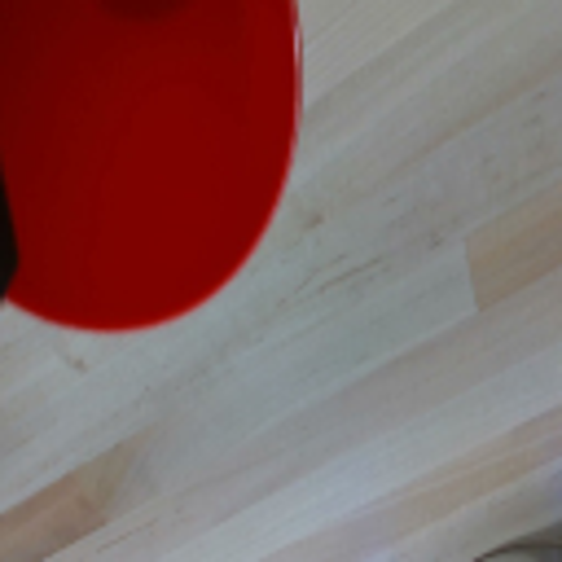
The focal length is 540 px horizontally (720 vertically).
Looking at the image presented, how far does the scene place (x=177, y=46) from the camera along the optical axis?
0.151 meters

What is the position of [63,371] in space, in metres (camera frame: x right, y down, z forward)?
(-0.093, 0.029, 0.233)

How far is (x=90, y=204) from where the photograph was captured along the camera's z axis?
13.1cm

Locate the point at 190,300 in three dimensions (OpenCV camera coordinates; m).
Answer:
(-0.020, 0.003, 0.120)

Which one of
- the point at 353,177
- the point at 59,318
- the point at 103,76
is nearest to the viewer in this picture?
the point at 59,318

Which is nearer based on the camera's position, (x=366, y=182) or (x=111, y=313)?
(x=111, y=313)

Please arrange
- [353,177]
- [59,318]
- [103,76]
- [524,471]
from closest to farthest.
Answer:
[59,318] < [103,76] < [353,177] < [524,471]

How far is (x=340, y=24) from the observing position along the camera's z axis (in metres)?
0.173

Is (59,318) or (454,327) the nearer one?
(59,318)

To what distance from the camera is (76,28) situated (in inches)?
5.90

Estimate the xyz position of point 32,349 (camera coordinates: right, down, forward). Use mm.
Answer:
(-102, 21, 225)

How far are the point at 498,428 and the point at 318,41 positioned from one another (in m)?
0.187

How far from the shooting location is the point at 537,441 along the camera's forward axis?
0.292 meters

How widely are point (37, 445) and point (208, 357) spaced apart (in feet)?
0.290

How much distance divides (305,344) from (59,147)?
5.25 inches

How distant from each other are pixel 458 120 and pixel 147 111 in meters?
0.111

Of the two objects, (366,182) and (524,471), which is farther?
(524,471)

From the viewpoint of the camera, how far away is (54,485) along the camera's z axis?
0.269 m

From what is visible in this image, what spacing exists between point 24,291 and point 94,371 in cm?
12.6

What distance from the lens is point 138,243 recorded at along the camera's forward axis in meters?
0.128

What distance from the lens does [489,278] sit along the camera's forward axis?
0.764 ft

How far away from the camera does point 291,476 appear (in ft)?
0.937

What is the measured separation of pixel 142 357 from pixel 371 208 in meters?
0.108
